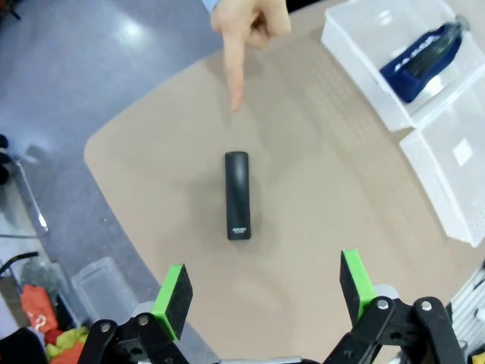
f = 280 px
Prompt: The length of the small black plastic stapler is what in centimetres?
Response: 11.0 centimetres

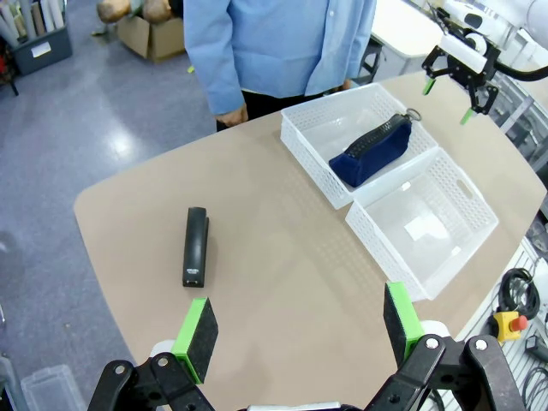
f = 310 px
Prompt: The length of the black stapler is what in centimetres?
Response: 11.8 centimetres

